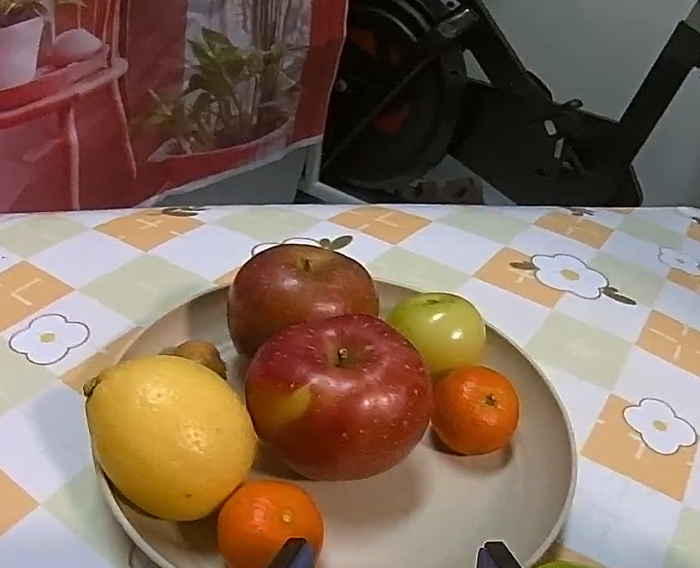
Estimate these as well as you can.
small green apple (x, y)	(437, 332)
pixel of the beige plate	(518, 493)
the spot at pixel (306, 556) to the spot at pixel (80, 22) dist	861 mm.
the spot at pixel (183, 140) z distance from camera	1054 mm.
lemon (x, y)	(168, 436)
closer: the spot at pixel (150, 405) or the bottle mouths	No bottle mouths visible.
